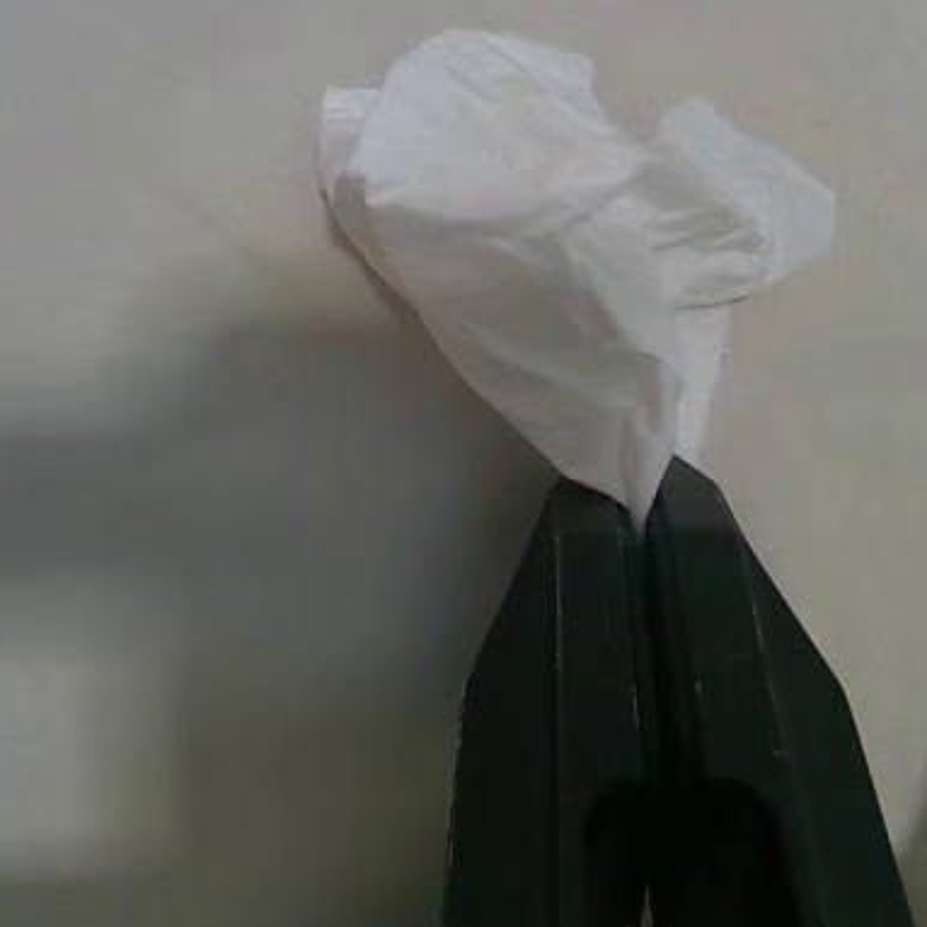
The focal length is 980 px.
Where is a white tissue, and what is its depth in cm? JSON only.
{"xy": [572, 260], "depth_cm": 9.5}
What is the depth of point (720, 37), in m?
0.12
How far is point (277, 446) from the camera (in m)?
0.09
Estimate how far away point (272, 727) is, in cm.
8.2
